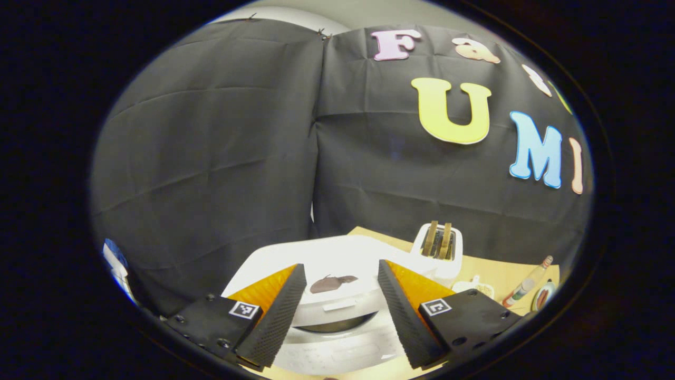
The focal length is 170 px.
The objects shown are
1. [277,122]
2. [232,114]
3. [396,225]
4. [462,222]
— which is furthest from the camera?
[396,225]

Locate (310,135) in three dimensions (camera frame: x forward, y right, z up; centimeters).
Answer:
(70.0, -12.8, 28.1)

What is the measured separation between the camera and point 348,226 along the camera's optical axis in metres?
0.782

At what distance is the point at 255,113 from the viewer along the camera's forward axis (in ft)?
1.592

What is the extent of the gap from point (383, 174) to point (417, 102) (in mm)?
346

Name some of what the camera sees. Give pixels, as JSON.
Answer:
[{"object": "wooden table", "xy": [501, 272]}, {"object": "bottle", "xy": [524, 287]}]

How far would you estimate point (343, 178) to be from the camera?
73.1 cm

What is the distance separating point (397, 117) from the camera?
54.1cm

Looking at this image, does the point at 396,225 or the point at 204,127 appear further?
the point at 396,225

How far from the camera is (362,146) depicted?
0.650 metres

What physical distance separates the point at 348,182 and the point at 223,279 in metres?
0.729

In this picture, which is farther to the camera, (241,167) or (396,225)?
(396,225)

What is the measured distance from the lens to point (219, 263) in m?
0.474

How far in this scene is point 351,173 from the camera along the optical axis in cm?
70.4

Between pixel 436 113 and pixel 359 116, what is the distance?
31.1 centimetres

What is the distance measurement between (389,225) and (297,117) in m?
0.635

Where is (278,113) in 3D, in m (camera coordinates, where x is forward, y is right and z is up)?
(0.556, -0.235, 0.342)

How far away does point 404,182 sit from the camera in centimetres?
58.4
